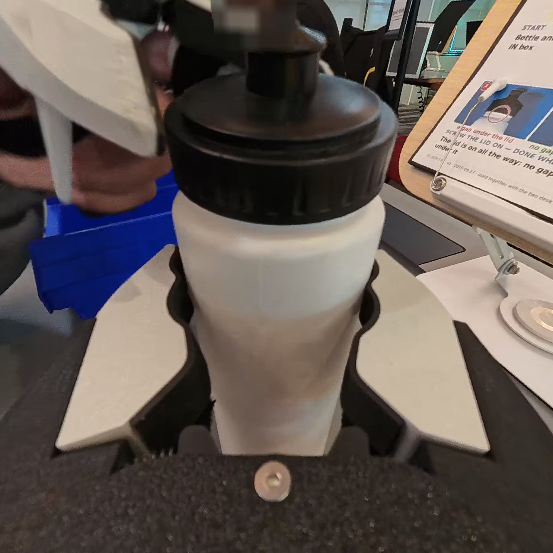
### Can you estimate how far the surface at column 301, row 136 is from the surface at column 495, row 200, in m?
Best guess: 0.21 metres.

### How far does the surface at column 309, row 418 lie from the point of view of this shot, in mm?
It's roughly 132 millimetres from the lens.

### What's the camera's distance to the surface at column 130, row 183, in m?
Roughly 0.16 metres from the viewpoint.

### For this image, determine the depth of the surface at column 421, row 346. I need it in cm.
It's about 8 centimetres away.

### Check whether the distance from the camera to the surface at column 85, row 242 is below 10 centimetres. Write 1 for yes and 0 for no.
0

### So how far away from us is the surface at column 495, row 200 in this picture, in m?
The camera is 0.21 metres from the surface at column 495, row 200.

